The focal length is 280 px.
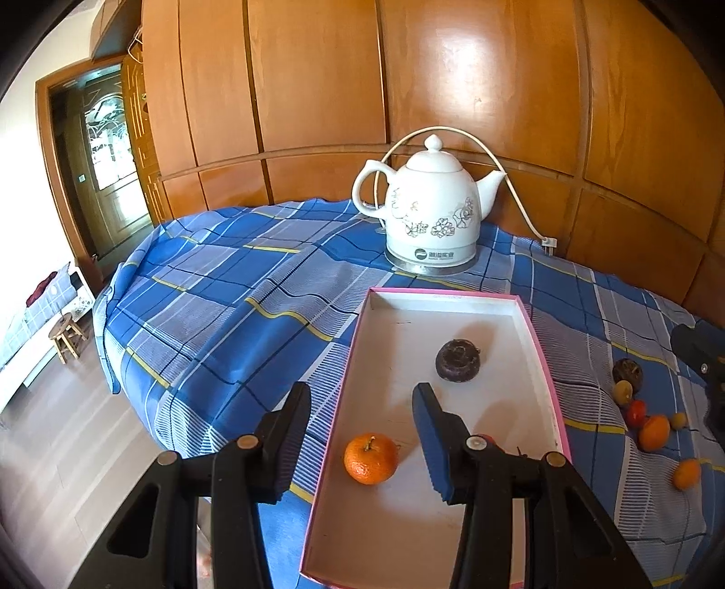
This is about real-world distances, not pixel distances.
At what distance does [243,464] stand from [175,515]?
0.084ft

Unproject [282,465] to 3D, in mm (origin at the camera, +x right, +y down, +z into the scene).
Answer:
(-23, 44, 71)

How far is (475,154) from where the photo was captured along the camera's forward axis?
0.435 m

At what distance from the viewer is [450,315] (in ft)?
1.065

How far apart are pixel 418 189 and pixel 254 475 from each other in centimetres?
36.9

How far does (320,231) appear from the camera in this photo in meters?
0.552

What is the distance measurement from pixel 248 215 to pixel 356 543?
0.727 meters

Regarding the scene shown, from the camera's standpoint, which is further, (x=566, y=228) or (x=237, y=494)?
(x=566, y=228)

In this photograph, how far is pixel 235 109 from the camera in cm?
58.1

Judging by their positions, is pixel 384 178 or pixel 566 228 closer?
pixel 566 228

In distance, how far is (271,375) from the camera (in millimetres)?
264

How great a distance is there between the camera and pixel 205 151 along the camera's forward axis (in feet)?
2.407

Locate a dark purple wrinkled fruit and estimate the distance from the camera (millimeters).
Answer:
(458, 359), 245 millimeters

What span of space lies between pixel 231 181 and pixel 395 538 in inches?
38.32

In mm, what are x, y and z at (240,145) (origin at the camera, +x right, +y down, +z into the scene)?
(-357, -509, 661)

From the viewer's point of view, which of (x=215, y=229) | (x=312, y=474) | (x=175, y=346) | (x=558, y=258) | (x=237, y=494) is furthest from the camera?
(x=215, y=229)

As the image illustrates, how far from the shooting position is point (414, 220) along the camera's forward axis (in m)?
0.360

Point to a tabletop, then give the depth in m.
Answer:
(217, 290), 0.422 m

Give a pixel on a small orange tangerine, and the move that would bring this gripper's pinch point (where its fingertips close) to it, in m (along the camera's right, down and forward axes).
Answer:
(371, 458), offset (0.008, 0.062, 0.041)

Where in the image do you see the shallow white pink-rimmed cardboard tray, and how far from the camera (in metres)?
(539, 363), 0.228 metres

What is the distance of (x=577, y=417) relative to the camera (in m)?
0.200

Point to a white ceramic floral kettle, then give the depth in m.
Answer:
(431, 213), 0.346 m
